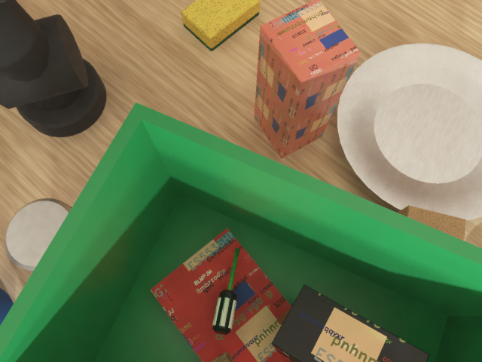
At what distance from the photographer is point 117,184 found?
322 mm

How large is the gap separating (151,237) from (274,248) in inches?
5.98

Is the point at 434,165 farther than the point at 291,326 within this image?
Yes

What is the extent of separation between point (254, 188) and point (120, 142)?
4.68 inches

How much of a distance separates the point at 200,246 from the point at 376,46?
0.39 meters

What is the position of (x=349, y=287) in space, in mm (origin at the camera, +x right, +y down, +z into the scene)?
(131, 130, 485)

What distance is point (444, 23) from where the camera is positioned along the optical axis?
0.61 meters

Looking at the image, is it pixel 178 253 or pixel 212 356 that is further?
pixel 178 253

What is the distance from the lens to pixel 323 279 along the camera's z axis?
1.600ft

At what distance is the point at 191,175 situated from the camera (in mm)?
403

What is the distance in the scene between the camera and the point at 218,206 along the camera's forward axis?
1.570 ft

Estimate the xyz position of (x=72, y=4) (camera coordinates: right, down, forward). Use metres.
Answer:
(-0.262, -0.275, 0.621)

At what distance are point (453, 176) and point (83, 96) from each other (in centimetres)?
50.2

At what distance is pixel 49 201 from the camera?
16.05 inches

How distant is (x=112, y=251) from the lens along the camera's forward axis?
1.223ft

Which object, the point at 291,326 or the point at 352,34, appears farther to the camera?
the point at 352,34

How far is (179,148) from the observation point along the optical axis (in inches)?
13.35
